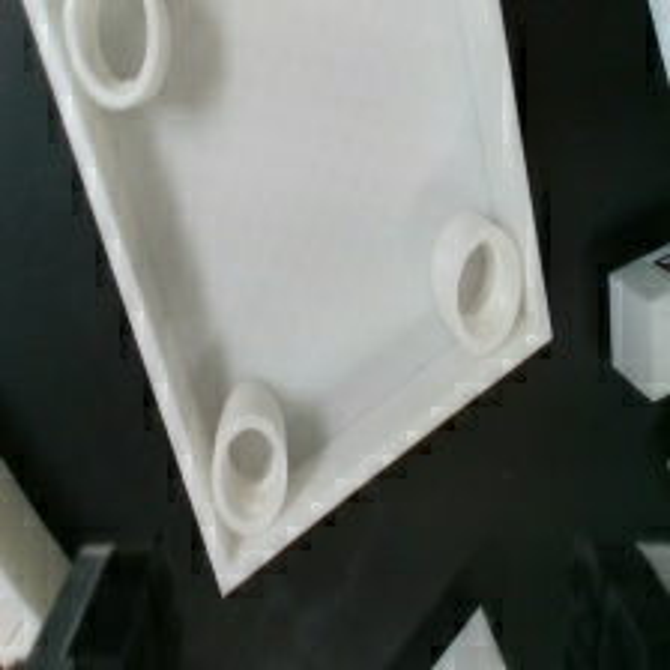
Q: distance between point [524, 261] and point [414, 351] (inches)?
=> 2in
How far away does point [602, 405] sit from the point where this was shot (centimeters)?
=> 26cm
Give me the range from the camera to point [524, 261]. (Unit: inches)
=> 8in
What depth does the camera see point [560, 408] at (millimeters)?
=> 260mm
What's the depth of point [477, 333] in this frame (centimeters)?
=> 22cm
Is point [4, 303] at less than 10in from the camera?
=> yep
